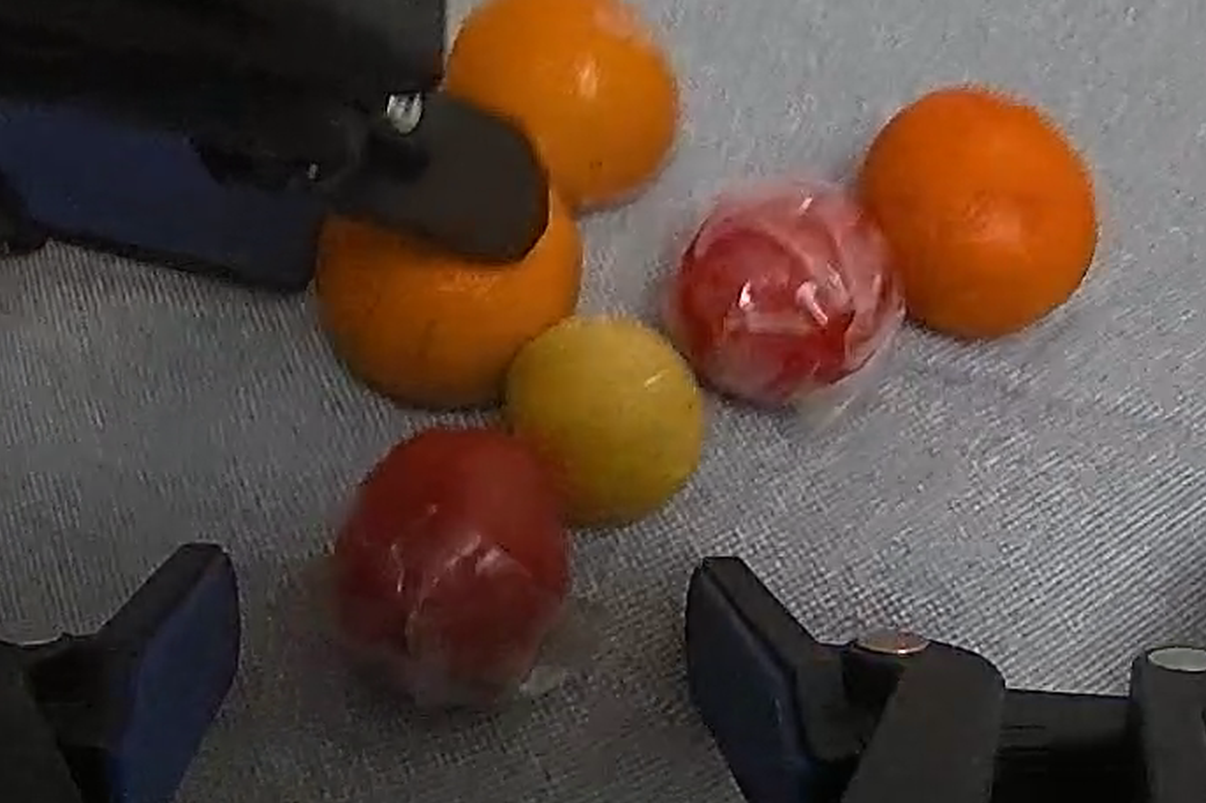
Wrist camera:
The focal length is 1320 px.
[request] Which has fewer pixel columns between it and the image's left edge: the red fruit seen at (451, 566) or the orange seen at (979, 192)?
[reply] The red fruit.
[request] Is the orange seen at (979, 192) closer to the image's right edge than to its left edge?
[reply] Yes.
